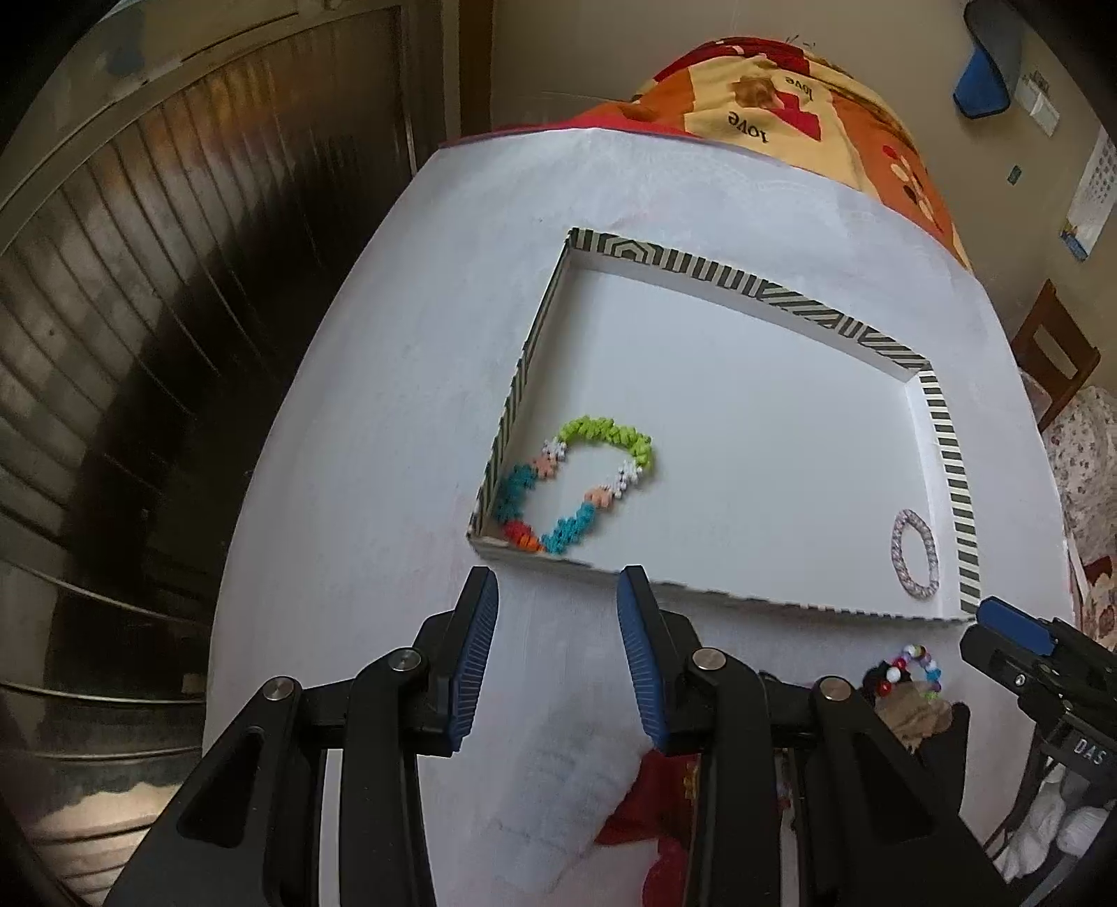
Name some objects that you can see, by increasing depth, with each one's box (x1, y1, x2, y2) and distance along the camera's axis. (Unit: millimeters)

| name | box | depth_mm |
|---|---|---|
| white cloth | [206, 130, 1071, 907] | 205 |
| colorful beaded bracelet | [494, 416, 652, 555] | 210 |

